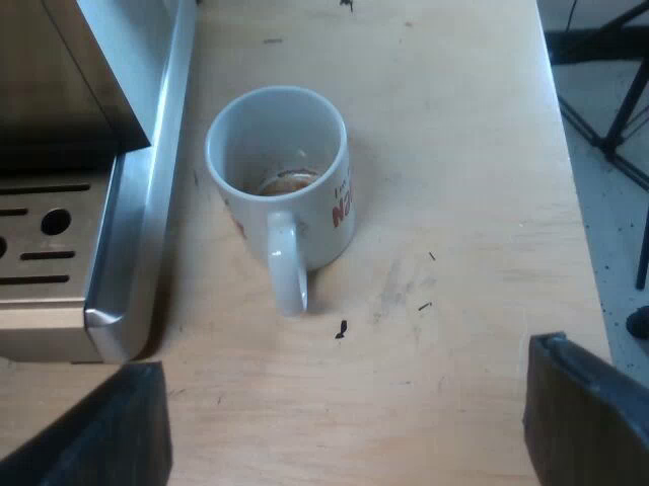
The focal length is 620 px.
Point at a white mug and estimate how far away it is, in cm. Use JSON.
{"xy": [276, 141], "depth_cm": 40.5}
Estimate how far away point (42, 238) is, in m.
0.382
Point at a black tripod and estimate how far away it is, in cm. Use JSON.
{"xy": [614, 41], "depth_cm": 141.5}
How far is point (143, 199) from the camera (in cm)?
39.7
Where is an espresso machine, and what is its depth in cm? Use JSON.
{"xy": [93, 78], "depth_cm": 36.6}
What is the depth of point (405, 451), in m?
0.361
